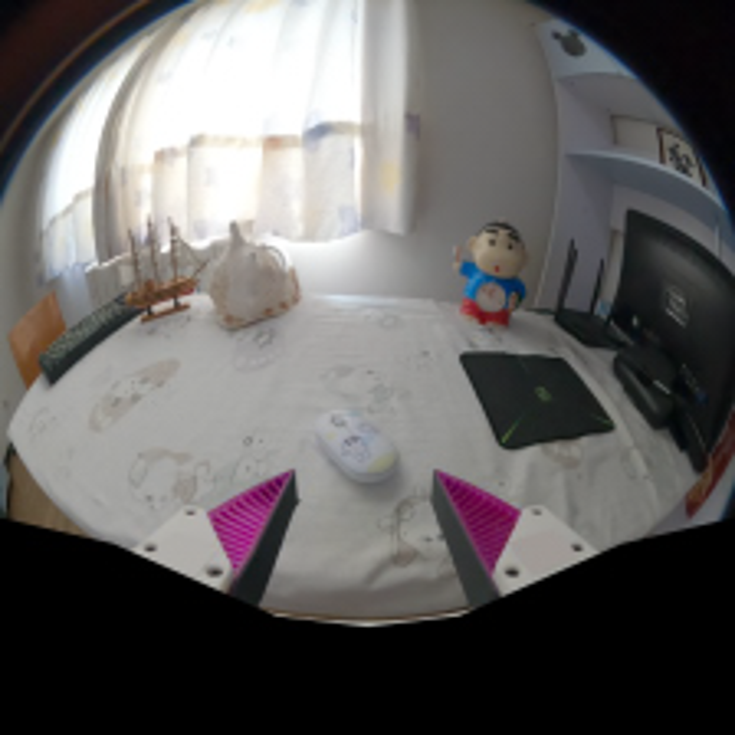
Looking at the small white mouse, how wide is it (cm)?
To grasp the small white mouse, the gripper must open about 5.4 cm.

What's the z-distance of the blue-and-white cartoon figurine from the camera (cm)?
The blue-and-white cartoon figurine sits 53.1 cm from the camera.

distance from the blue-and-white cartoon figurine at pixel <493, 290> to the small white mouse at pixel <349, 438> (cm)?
The distance of the blue-and-white cartoon figurine at pixel <493, 290> from the small white mouse at pixel <349, 438> is about 43.3 cm.

